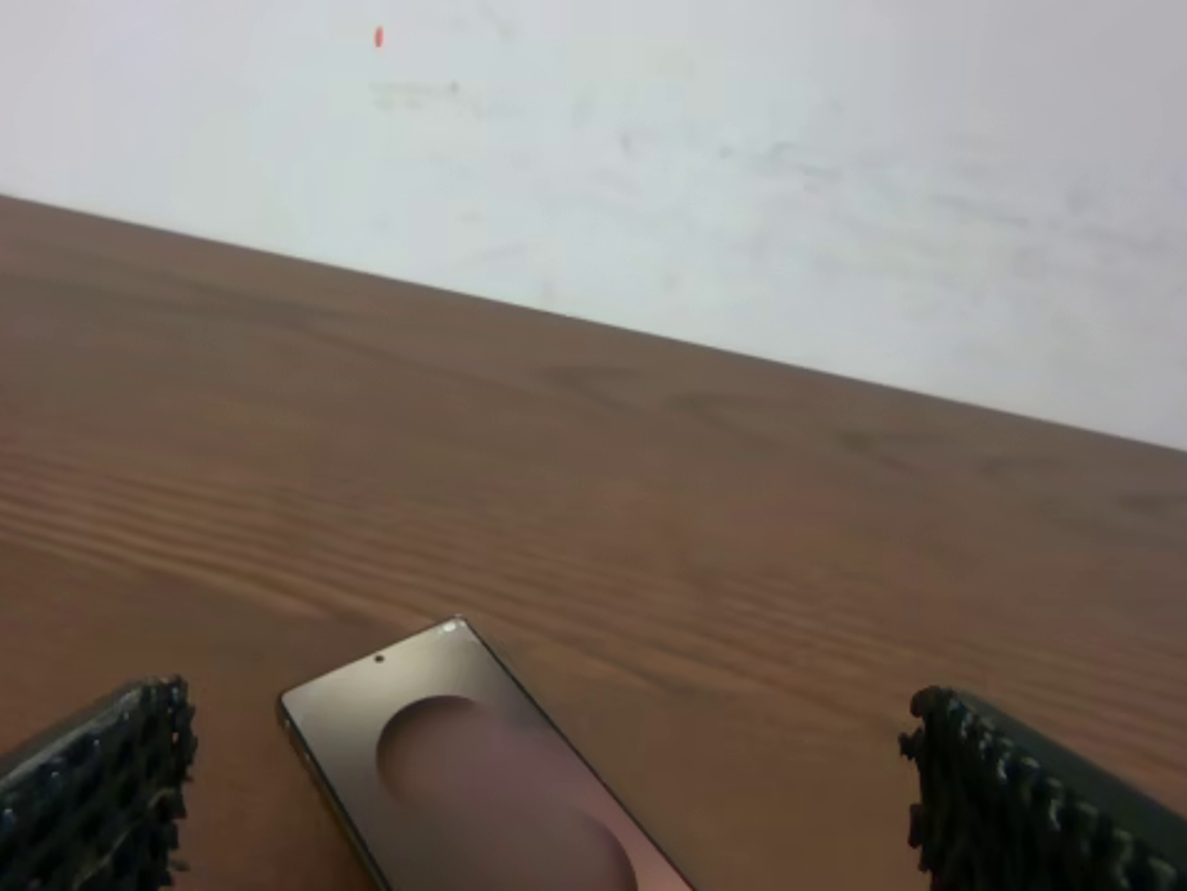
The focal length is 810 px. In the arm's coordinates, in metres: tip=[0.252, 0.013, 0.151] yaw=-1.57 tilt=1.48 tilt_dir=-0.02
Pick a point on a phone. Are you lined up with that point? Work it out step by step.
Phone: at (476, 805)
Spot straight below the gripper: below the image
Gap right in the image ~ -0.001 m
Gap up in the image ~ 0.095 m
Image right, in the arm's axes = (cos(yaw), sin(yaw)) = (cos(-1.57), sin(-1.57)) = (0.001, -1.000)
Image up, in the arm's axes = (-sin(yaw), cos(yaw)) = (1.000, 0.001)
Move = gap right * image right + gap up * image up = -0.001 * (0.001, -1.000) + 0.095 * (1.000, 0.001) = (0.095, 0.001) m
New position = tip + move = (0.252, 0.013) + (0.095, 0.001) = (0.347, 0.014) m
Length of the move = sqrt(0.095**2 + 0.001**2) = 0.095 m
Lined up (within 0.02 m)? 0.095 >= 0.02, so no
